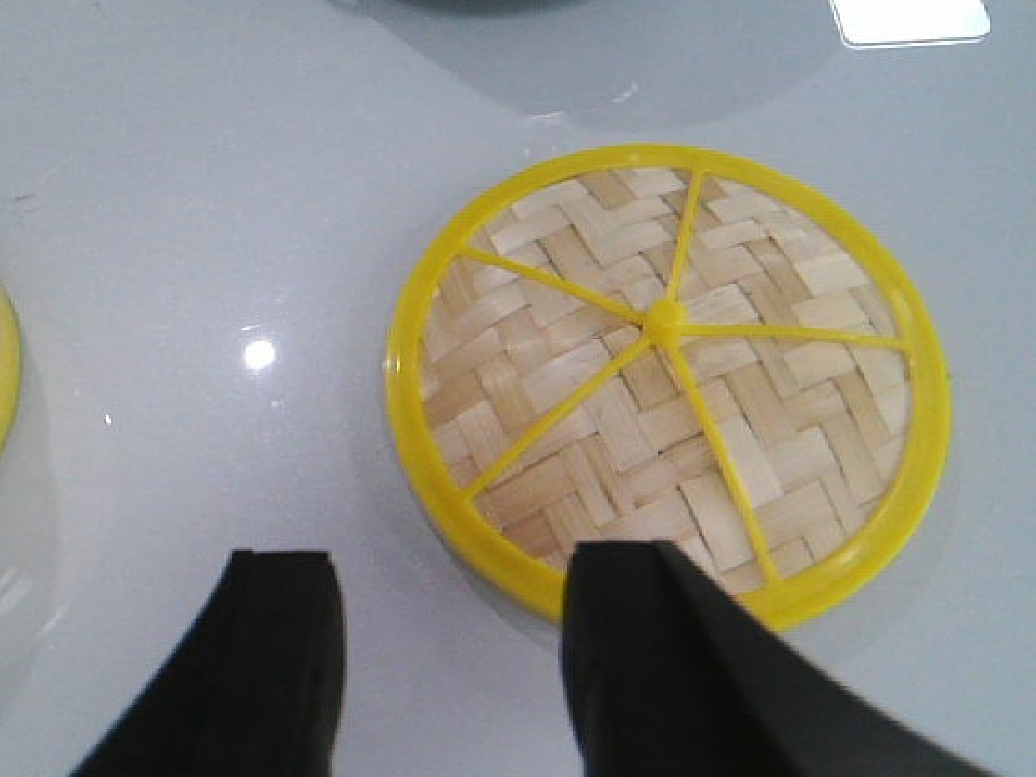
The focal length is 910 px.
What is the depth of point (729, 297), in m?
0.36
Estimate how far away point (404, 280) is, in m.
0.42
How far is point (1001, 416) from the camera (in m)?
0.37
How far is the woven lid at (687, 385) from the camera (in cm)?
35.7
